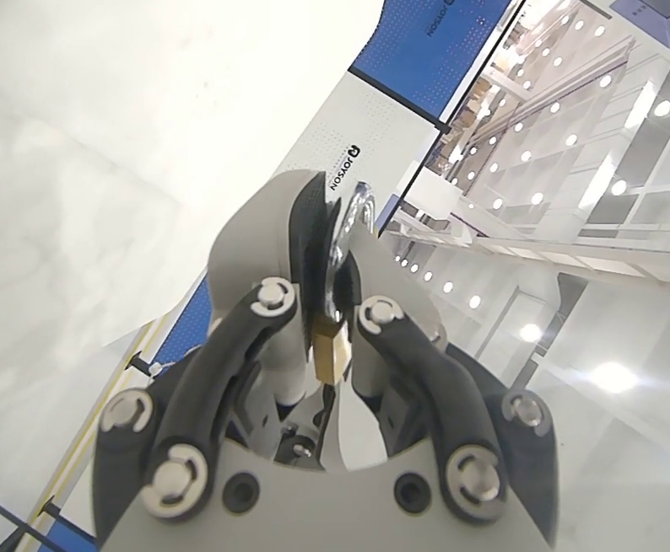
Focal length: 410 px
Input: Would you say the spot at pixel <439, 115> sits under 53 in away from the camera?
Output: no
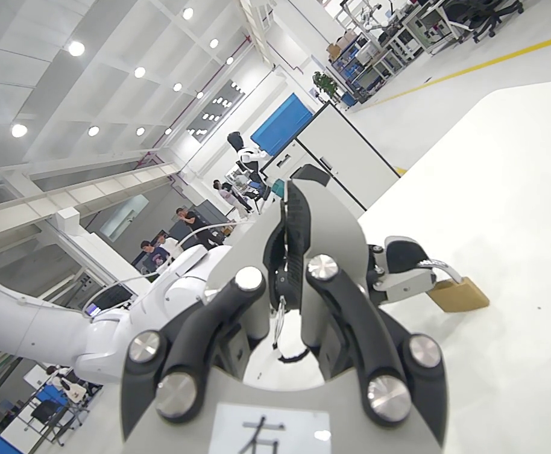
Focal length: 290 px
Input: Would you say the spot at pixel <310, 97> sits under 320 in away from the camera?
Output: yes
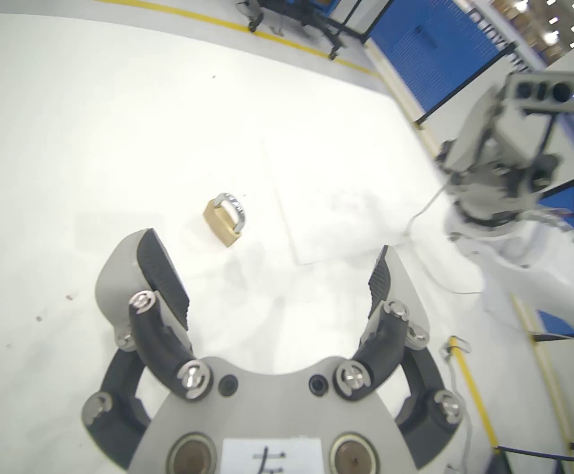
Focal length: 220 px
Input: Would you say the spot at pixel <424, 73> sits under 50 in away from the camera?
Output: no
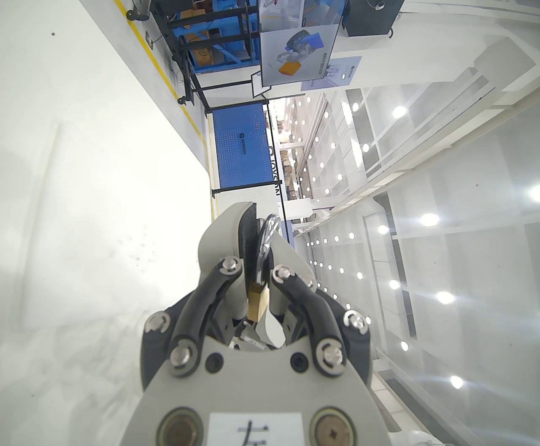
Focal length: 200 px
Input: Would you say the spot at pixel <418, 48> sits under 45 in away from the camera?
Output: no
